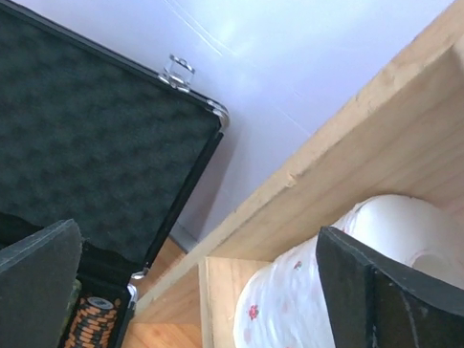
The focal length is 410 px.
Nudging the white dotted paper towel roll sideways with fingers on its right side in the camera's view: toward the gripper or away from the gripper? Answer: toward the gripper
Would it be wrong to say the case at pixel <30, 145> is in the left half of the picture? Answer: no
